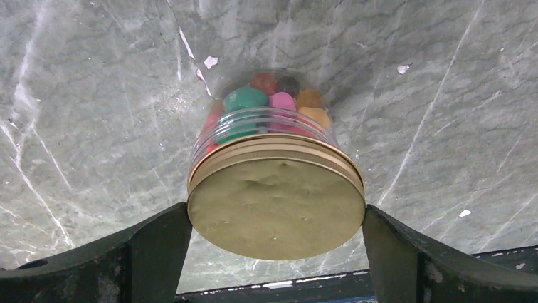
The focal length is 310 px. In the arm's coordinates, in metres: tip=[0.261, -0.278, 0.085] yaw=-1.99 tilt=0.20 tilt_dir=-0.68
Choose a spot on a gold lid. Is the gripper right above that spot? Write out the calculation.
Gold lid: at (275, 203)
Where the gripper would land: (276, 209)
Error right in the image ≈ 0.000 m
Error up in the image ≈ 0.012 m
Image right, in the arm's axes = (cos(yaw), sin(yaw)) = (cos(-1.99), sin(-1.99)) = (-0.407, -0.913)
Image up, in the arm's axes = (-sin(yaw), cos(yaw)) = (0.913, -0.407)
Move = error right · image right + error up · image up = 0.000 · (-0.407, -0.913) + 0.012 · (0.913, -0.407) = (0.011, -0.005) m
Target = tip + move = (0.261, -0.278) + (0.011, -0.005) = (0.272, -0.283) m
Length of the move = √(0.011² + (-0.005)²) = 0.012 m
Lined up (within 0.02 m)? 0.012 < 0.02, so yes
